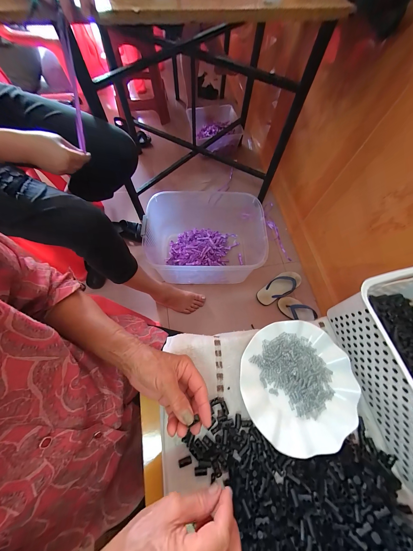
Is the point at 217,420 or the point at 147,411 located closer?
the point at 217,420

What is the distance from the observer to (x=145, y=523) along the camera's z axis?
0.196m

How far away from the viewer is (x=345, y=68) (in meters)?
0.558

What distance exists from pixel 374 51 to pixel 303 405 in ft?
2.862

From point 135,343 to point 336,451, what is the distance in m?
0.330

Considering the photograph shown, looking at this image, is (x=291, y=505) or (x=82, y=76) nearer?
(x=291, y=505)

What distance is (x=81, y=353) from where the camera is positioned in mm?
310

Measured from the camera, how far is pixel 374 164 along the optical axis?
1.863ft

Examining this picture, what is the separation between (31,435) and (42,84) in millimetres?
2250

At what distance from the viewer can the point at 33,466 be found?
21.7 centimetres

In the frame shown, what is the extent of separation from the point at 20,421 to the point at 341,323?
0.468 meters

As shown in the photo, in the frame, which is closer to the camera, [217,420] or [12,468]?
[12,468]

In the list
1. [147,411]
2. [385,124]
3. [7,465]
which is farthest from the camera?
[385,124]

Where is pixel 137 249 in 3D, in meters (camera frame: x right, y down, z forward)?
(-0.362, -0.137, 1.004)

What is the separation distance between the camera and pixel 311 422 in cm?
29.9

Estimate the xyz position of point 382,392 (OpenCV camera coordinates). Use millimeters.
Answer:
(255, 169, 277)

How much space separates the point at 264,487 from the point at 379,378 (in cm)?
22.2

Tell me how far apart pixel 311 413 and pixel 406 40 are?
0.870 meters

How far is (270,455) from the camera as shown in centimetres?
28.6

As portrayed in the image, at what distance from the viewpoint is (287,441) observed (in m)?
0.283

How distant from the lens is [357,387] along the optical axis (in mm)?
311

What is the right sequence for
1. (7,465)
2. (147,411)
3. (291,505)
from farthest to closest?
(147,411) → (291,505) → (7,465)

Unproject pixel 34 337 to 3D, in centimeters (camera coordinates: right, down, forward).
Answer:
(-19.2, 6.9, 21.4)
